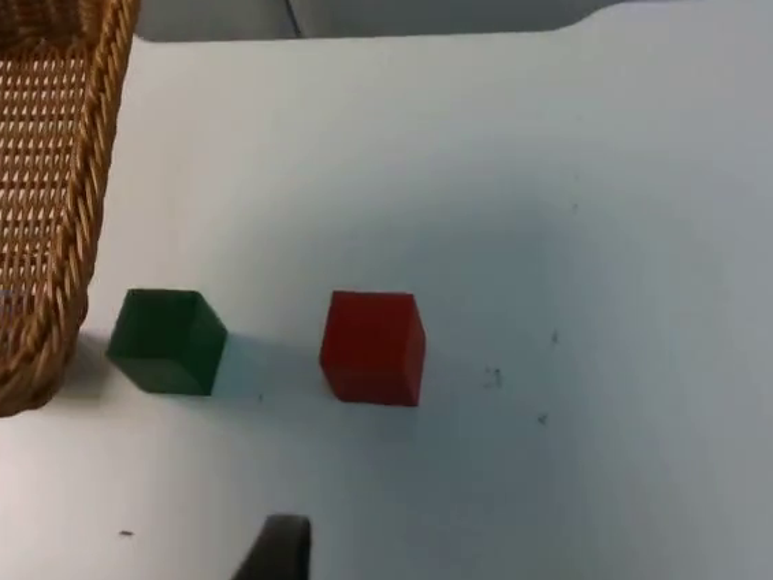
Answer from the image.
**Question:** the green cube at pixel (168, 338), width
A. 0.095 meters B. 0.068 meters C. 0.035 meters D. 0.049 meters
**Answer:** B

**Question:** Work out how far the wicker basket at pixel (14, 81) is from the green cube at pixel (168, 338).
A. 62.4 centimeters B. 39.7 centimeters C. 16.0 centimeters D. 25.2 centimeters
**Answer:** C

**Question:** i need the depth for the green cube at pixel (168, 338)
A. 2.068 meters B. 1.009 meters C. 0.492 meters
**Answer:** C

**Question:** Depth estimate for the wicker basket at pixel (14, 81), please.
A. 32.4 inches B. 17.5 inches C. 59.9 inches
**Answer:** B

